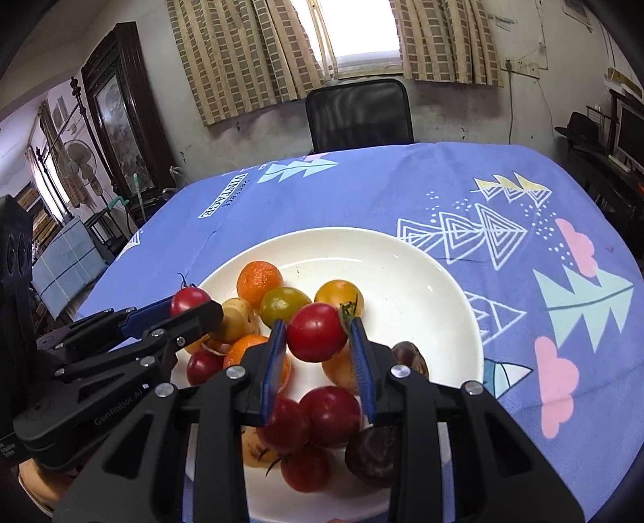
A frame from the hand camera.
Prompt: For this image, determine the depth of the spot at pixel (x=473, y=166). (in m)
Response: 0.33

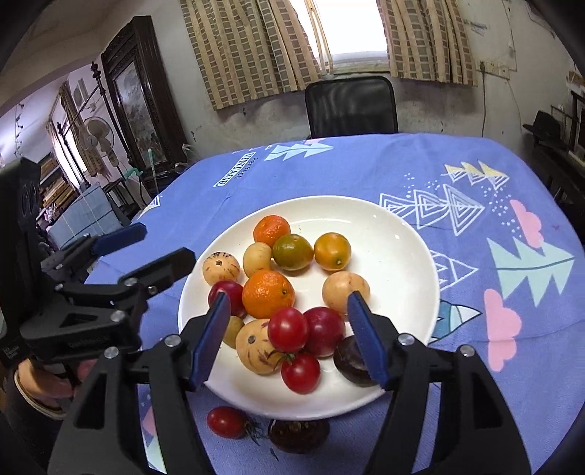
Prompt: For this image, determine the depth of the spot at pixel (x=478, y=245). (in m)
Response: 0.20

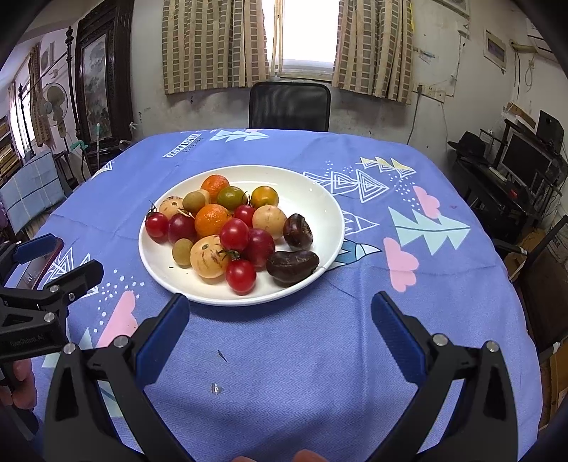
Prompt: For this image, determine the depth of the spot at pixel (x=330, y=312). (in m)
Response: 0.20

